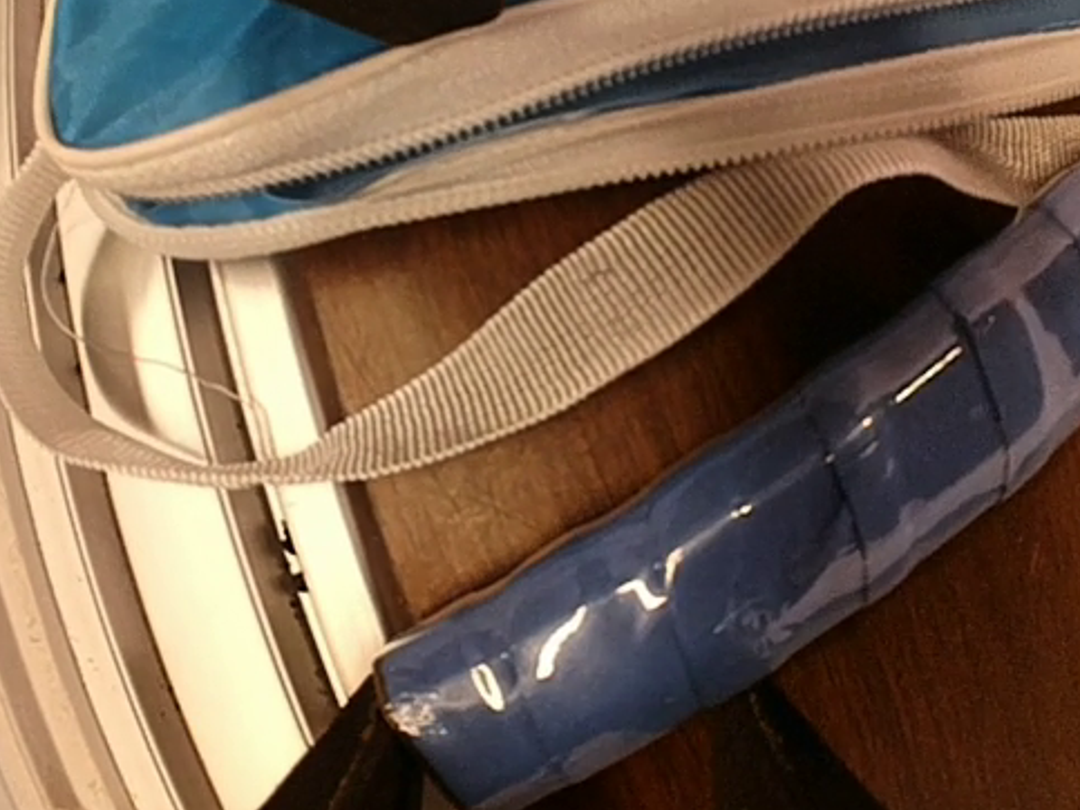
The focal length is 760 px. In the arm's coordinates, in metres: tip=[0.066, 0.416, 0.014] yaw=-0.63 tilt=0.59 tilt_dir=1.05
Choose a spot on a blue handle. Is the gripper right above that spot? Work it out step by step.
Blue handle: pixel (671, 605)
Going straight down, the gripper lands at: (564, 706)
Error right in the image ≈ 0.013 m
Error up in the image ≈ 0.019 m
Image right, in the arm's axes = (cos(yaw), sin(yaw)) = (cos(-0.63), sin(-0.63)) = (0.808, -0.589)
Image up, in the arm's axes = (-sin(yaw), cos(yaw)) = (0.589, 0.808)
Move = error right × image right + error up × image up = 0.013 × (0.808, -0.589) + 0.019 × (0.589, 0.808) = (0.022, 0.008) m
Target = tip + move = (0.066, 0.416) + (0.022, 0.008) = (0.088, 0.424) m
Length of the move = √(0.022² + 0.008²) = 0.023 m
Lined up (within 0.02 m)? 0.023 ≥ 0.02, so no
